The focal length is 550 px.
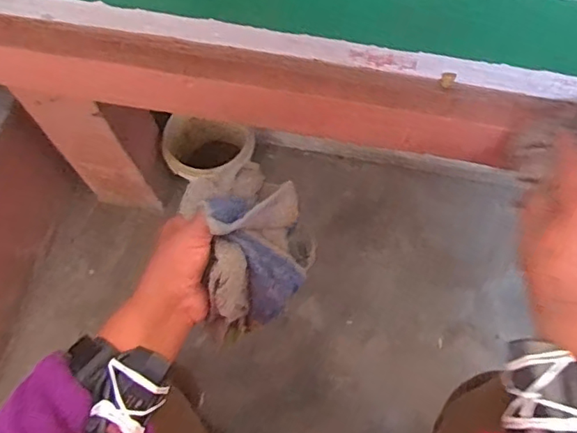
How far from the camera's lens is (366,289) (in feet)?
3.125

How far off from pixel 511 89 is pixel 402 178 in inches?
22.73

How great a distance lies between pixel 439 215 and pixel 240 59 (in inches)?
24.48

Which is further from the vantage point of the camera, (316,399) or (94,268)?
(94,268)

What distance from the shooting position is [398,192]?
1.029 metres

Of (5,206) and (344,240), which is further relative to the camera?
(344,240)

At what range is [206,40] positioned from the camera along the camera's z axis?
0.483m

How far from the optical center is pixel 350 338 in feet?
3.042

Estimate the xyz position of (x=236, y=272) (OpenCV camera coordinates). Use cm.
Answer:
(-4.4, 4.7, 46.1)

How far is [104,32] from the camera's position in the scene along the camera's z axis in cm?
49.2

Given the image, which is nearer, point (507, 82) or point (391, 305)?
point (507, 82)

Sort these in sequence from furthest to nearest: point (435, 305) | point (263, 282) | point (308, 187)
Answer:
1. point (308, 187)
2. point (435, 305)
3. point (263, 282)

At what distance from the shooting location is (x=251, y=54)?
1.611 ft

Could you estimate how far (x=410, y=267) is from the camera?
958 millimetres

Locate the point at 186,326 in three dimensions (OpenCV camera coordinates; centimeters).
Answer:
(-8.6, 9.3, 46.1)

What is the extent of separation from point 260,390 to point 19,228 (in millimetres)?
472

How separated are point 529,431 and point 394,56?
0.298 meters

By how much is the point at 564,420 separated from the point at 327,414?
23.03 inches

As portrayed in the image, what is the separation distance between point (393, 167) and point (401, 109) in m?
0.565

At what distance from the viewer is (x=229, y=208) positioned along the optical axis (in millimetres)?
471

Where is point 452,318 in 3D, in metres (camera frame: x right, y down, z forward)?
(0.276, 0.171, 0.925)

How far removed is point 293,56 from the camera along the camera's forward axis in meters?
0.477

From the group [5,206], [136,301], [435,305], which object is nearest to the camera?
[136,301]
